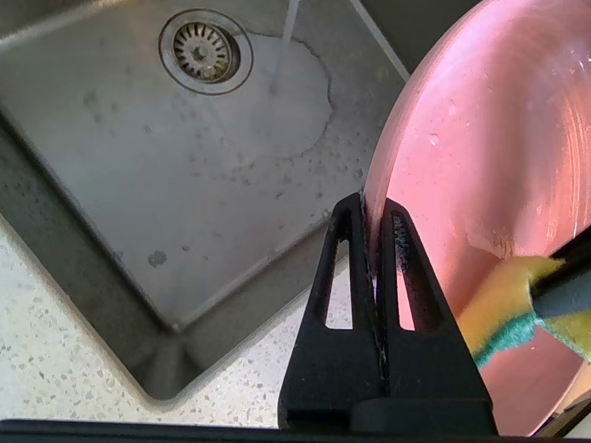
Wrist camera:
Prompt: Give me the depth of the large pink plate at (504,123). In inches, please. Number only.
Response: 7.5

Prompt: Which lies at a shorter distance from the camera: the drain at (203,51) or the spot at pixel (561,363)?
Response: spot at pixel (561,363)

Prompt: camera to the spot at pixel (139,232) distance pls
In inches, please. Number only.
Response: 18.8

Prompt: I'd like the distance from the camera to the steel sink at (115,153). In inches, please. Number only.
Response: 19.1

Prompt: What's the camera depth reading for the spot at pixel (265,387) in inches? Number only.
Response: 11.2

